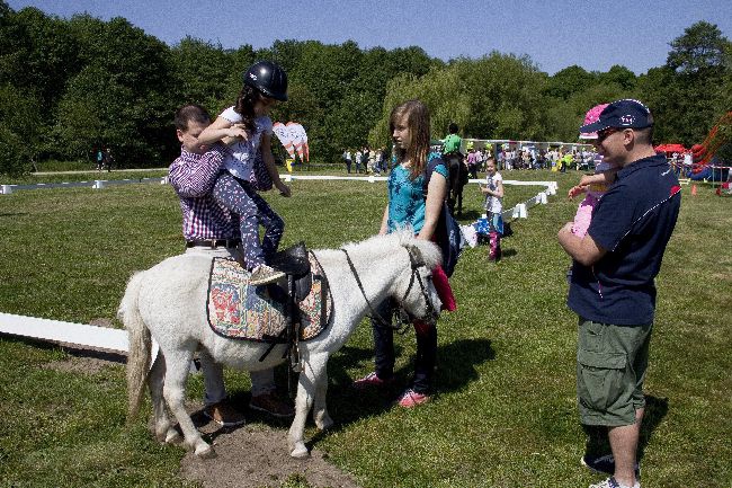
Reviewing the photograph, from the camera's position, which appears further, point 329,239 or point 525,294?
point 329,239

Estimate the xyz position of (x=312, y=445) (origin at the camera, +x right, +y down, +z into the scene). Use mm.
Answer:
(-448, 1690, 4883)

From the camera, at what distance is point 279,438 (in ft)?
16.4

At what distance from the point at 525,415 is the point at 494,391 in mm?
537

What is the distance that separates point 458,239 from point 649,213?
83.5 inches

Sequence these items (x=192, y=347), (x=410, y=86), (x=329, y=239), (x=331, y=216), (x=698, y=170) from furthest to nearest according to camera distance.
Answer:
(x=410, y=86)
(x=698, y=170)
(x=331, y=216)
(x=329, y=239)
(x=192, y=347)

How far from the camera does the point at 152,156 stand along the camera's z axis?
58.4m

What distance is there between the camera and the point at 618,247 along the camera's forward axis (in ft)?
12.2

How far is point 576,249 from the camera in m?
3.77

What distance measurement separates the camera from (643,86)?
78.8 m

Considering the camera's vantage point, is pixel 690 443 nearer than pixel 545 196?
Yes

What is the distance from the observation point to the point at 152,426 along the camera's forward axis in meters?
5.10

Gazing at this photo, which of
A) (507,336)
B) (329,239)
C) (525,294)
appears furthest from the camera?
(329,239)

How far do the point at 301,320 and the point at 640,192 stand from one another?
2559 millimetres

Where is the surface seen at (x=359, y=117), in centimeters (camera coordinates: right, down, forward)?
(-64, -1294, 5978)

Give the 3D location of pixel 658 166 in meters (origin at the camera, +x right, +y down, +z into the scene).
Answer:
(1.81, -0.48, 3.62)

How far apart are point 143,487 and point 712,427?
4829 millimetres

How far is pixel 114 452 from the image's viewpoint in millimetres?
4641

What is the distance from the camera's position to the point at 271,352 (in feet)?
15.2

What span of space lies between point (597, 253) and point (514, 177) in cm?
3762

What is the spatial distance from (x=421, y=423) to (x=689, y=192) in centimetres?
3131

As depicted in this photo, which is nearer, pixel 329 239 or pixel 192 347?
pixel 192 347

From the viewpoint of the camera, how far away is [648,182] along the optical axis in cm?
355
